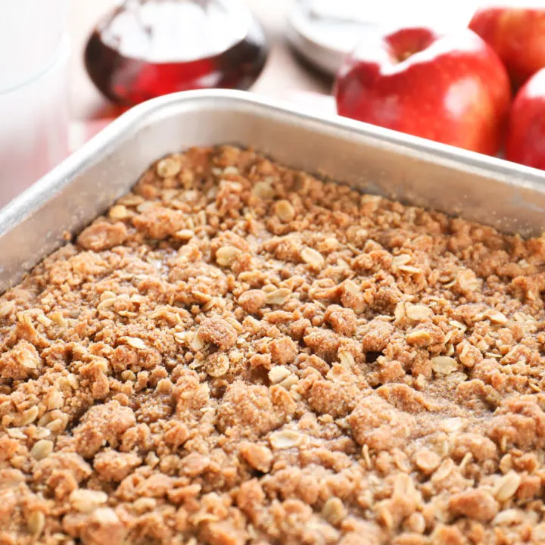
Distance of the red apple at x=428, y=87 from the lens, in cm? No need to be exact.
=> 54 cm.
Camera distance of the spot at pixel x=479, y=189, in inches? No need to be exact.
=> 20 in.
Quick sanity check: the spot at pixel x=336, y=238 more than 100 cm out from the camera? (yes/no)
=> No.
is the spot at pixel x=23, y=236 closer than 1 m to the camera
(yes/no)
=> Yes.
